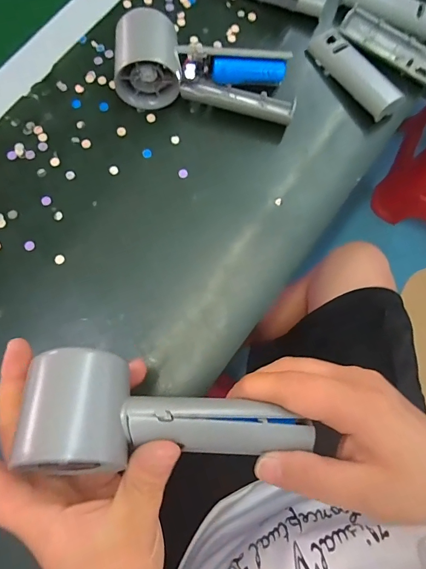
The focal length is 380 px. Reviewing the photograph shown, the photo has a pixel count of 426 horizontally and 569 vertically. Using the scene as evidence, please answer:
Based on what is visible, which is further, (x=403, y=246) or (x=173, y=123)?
(x=403, y=246)

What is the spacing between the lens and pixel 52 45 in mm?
370

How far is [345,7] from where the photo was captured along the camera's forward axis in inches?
15.76

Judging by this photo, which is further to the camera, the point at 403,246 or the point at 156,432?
the point at 403,246

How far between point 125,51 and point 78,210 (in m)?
0.14

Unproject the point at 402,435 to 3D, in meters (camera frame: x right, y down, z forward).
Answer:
(0.099, 0.080, 0.203)

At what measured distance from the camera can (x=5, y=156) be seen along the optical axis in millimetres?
340

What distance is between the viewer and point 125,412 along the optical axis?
0.19m

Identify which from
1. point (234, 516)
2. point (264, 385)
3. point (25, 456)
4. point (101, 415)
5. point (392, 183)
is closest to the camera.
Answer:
point (25, 456)

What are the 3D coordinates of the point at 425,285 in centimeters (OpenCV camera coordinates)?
(39.9, 0.4, 73.6)

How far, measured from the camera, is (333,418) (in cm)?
20.5

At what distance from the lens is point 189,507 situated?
42.7 centimetres

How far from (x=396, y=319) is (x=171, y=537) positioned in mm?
402

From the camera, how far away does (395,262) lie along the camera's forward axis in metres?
1.28

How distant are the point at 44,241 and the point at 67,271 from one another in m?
0.03

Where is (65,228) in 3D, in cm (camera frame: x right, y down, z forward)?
(-13.0, -4.9, 32.8)

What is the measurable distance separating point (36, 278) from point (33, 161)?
0.366 feet

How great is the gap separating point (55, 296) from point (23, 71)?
228 millimetres

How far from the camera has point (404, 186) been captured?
1191mm

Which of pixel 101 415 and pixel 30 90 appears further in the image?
pixel 30 90

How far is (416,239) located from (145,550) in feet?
4.12

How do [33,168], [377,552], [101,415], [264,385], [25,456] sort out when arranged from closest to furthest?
[25,456] → [101,415] → [264,385] → [377,552] → [33,168]

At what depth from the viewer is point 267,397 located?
0.21m
